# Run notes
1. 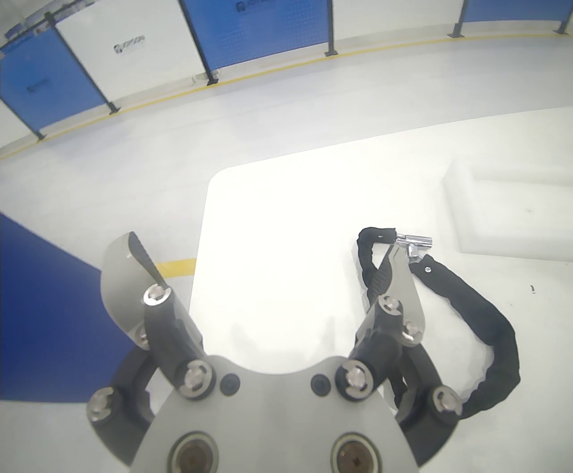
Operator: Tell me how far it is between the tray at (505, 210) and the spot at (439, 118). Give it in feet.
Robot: roughly 5.3 feet
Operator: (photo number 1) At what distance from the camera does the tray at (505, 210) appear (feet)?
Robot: Roughly 1.0 feet.
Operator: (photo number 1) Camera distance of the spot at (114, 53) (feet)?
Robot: Approximately 7.0 feet.
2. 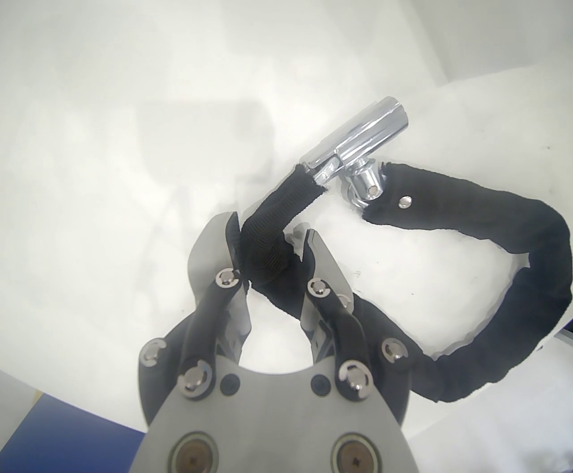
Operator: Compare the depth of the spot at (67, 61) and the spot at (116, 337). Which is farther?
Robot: the spot at (116, 337)
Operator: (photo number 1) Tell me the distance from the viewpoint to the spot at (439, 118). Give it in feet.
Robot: The spot at (439, 118) sits about 4.8 feet away.
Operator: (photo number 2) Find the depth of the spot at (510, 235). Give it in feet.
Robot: Its depth is about 0.4 feet.
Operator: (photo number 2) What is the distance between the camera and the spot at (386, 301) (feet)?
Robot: About 0.5 feet.
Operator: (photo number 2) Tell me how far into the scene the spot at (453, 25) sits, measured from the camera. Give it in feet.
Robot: Depth: 0.3 feet.
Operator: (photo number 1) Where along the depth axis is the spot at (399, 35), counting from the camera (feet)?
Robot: Maybe 7.4 feet.
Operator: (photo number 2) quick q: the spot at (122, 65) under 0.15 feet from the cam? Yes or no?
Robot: No
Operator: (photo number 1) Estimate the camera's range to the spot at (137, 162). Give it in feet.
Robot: I'd estimate 6.0 feet.
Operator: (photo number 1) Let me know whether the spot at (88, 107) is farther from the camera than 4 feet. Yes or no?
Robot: Yes
